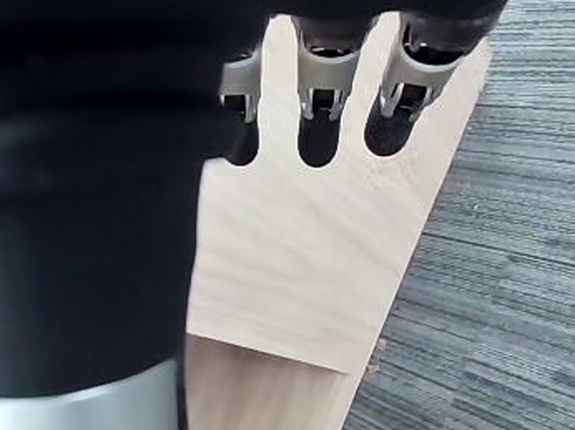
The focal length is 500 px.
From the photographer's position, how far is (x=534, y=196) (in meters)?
0.643

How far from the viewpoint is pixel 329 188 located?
0.483 m

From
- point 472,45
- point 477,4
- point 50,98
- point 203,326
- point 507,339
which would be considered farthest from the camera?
point 507,339

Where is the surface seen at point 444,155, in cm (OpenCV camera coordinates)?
(20.3, -7.5, 69.3)

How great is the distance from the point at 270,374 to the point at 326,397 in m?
0.090

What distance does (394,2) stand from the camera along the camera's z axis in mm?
85

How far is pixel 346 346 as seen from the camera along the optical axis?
0.589 metres

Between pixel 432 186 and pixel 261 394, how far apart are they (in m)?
0.359

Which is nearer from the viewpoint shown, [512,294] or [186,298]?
[186,298]

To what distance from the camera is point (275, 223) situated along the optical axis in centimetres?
42.6

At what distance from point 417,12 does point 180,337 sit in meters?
0.067

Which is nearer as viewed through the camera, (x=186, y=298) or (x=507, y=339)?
(x=186, y=298)

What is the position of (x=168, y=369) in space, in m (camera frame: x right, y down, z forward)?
(-0.014, 0.019, 0.058)

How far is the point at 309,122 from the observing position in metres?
0.199

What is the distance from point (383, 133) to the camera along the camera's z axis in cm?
18.5

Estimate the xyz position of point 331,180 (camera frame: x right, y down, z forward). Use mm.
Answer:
(40, -31, 482)

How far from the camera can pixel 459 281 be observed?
65.1 cm

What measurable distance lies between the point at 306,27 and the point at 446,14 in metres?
0.055

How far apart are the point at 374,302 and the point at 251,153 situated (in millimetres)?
476

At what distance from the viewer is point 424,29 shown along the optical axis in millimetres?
120

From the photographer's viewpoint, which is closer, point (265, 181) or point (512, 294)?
point (265, 181)

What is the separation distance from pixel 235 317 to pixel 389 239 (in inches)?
10.72

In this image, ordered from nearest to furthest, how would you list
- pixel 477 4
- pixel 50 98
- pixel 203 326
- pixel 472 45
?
pixel 50 98 → pixel 477 4 → pixel 472 45 → pixel 203 326
